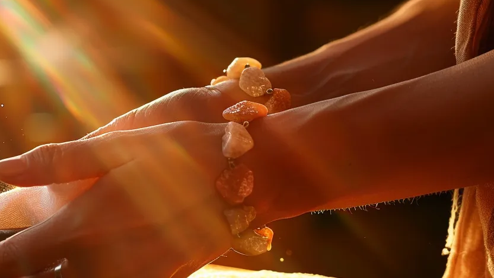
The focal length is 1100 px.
How far does the gemstone bracelet at [238, 146] lie from the point of view of this shot?
Options: 0.357 meters | 0.968 meters | 0.588 meters | 1.594 meters
Answer: 0.588 meters
